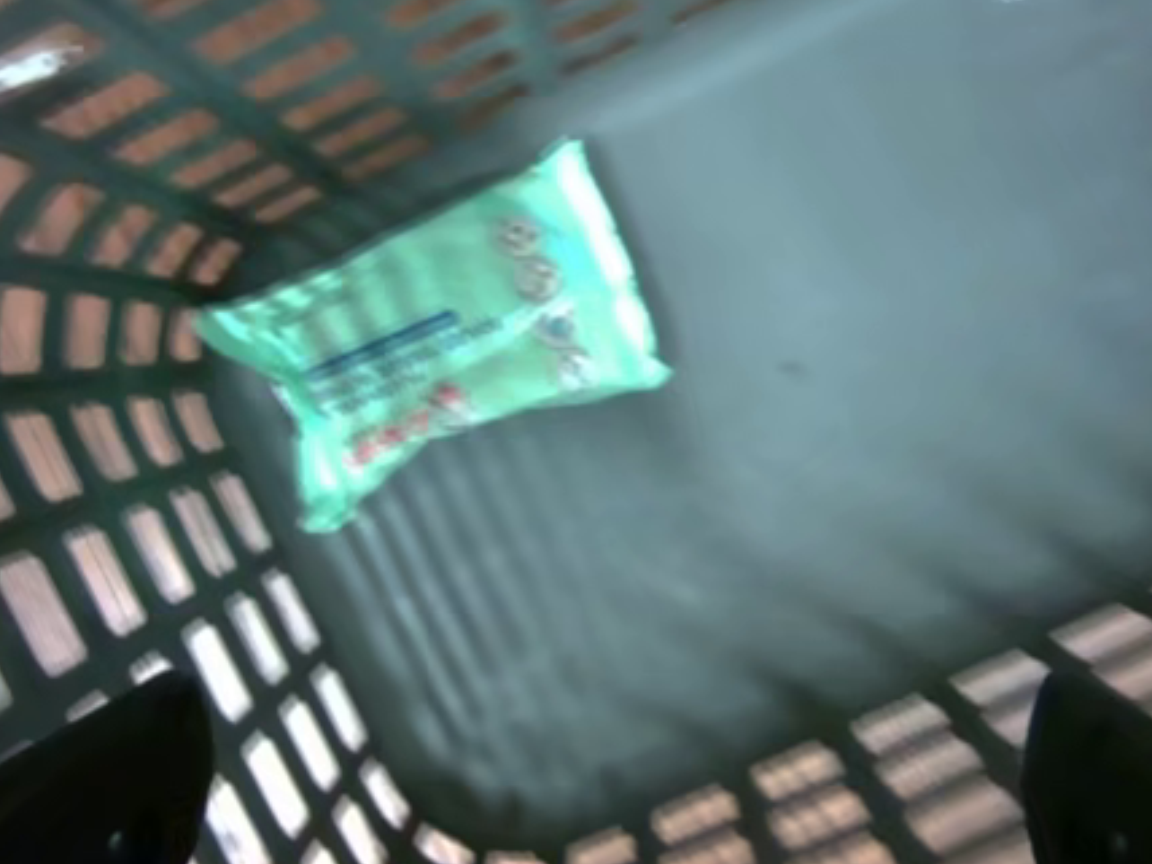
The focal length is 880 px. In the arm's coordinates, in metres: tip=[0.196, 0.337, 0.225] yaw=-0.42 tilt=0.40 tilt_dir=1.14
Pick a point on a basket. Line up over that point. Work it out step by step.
Basket: pixel (1026, 168)
Going straight down, the gripper lands at: (596, 472)
Error right in the picture ≈ 0.143 m
Error up in the picture ≈ 0.104 m
Picture right, in the arm's axes = (cos(yaw), sin(yaw)) = (cos(-0.42), sin(-0.42)) = (0.913, -0.408)
Picture up, in the arm's axes = (-sin(yaw), cos(yaw)) = (0.408, 0.913)
Move = error right × picture right + error up × picture up = 0.143 × (0.913, -0.408) + 0.104 × (0.408, 0.913) = (0.173, 0.037) m
Goal = tip + move = (0.196, 0.337) + (0.173, 0.037) = (0.369, 0.374) m
Length of the move = √(0.173² + 0.037²) = 0.177 m
Lined up before moving (within 0.02 m)? 0.177 ≥ 0.02, so no
